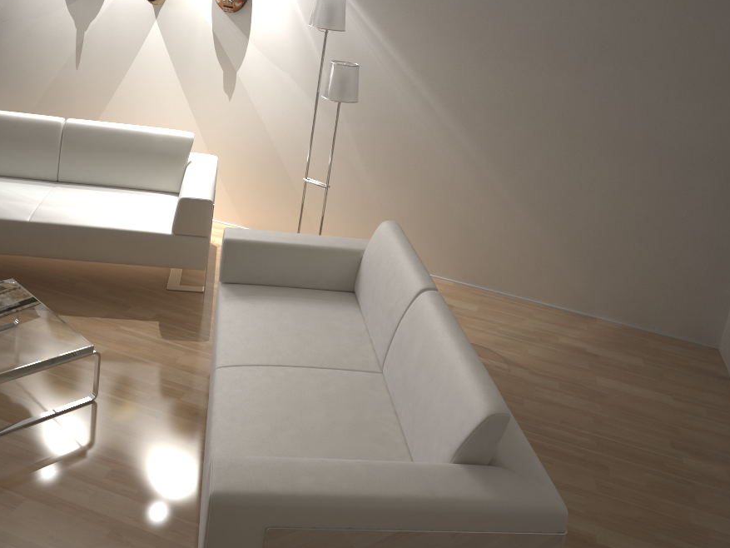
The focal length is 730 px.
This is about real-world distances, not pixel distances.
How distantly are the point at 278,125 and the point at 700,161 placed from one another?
2.52 m

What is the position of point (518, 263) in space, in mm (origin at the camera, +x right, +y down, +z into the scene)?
(936, -69, 4541)

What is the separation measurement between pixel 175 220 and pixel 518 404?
1868mm

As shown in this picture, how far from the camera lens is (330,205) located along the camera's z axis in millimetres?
4736

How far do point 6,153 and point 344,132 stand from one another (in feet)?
6.49

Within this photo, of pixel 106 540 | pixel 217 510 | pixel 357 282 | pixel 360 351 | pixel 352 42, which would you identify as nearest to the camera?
pixel 217 510

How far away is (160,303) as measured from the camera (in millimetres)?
3800

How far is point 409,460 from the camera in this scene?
2.31 meters

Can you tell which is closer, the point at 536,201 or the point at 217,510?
the point at 217,510

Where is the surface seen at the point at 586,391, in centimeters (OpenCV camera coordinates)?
(107, 55, 370)

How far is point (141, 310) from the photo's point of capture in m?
3.71

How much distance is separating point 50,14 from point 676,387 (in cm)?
454

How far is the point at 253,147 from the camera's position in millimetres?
4743

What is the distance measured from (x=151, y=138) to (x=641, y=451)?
116 inches

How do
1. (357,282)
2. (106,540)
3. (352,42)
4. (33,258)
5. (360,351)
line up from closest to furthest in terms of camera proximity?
1. (106,540)
2. (360,351)
3. (357,282)
4. (33,258)
5. (352,42)

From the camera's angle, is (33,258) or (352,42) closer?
(33,258)

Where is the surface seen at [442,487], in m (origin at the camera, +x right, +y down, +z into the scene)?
(0.19, 0.52, 1.92)

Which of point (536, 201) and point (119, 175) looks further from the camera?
point (536, 201)

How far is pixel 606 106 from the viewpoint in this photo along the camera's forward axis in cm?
408

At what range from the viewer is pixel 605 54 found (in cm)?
399

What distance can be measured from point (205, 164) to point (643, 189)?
8.29ft

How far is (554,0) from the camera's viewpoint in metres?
3.95

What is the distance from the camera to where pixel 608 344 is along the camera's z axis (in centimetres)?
422
